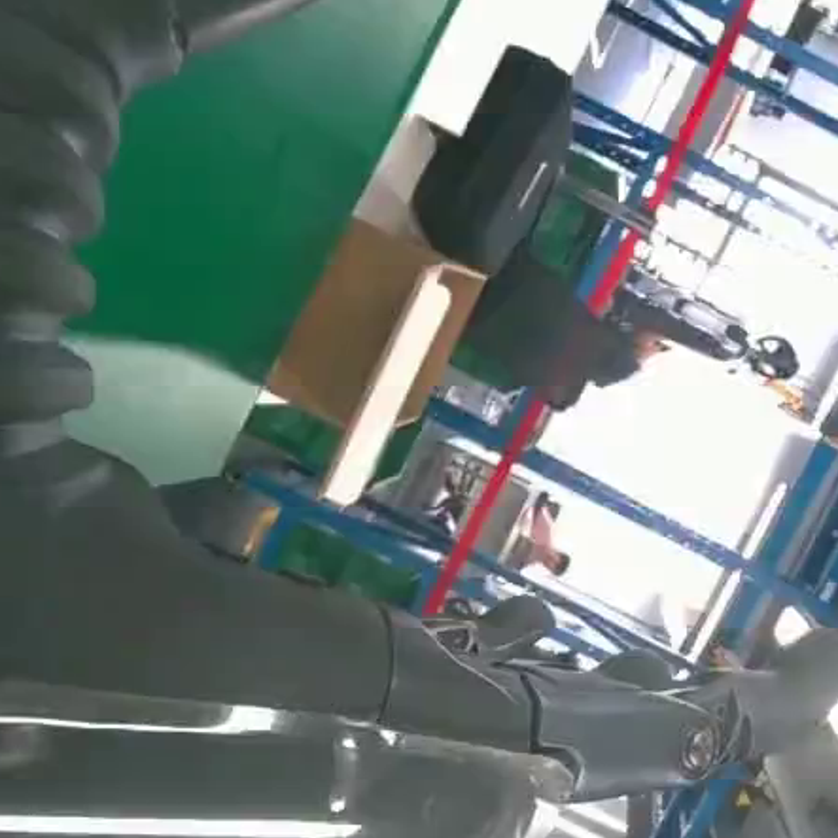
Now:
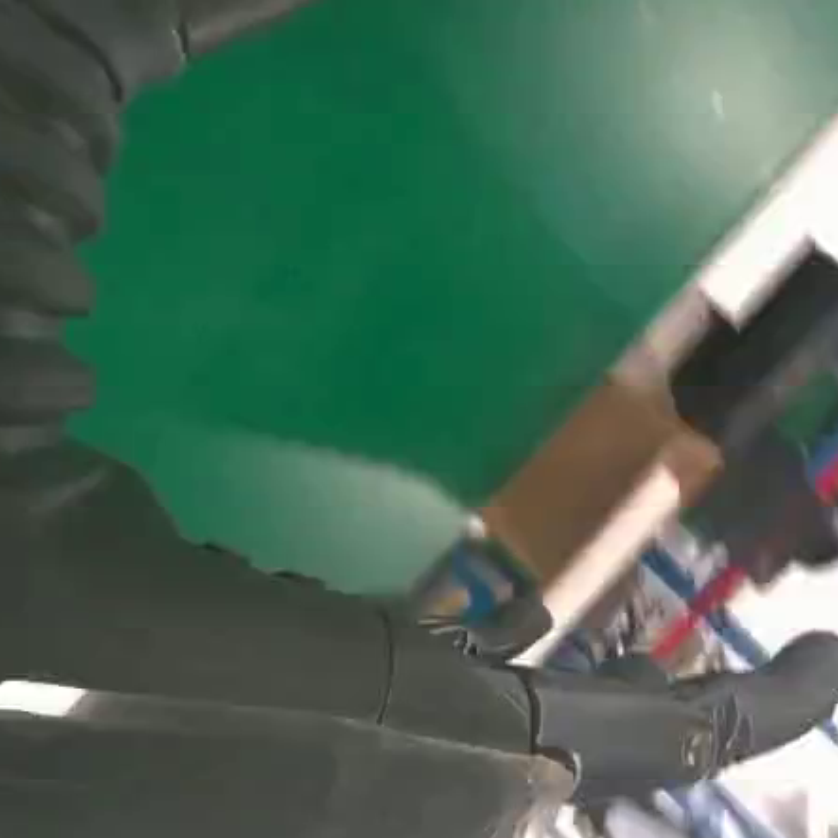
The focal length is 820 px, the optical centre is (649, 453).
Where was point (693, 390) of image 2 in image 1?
[437, 215]
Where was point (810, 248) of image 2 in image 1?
[517, 56]
